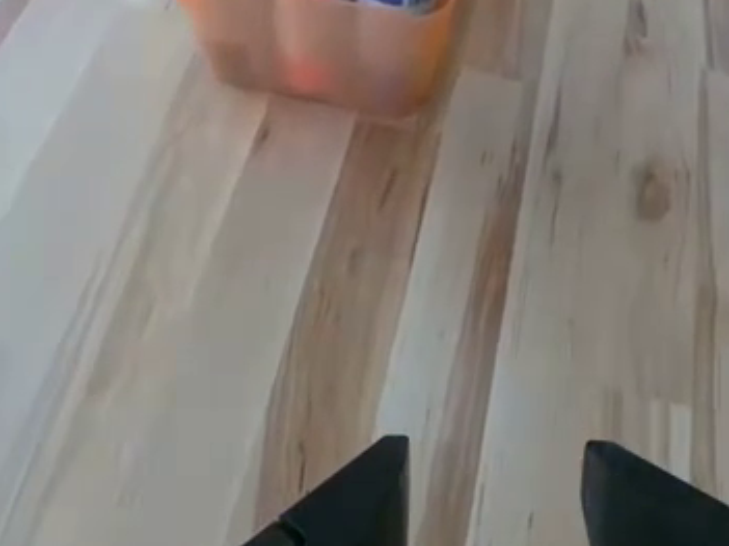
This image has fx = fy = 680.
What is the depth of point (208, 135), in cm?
32.1
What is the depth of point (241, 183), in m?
0.31
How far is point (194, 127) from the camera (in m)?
0.32
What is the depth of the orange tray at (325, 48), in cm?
31.9
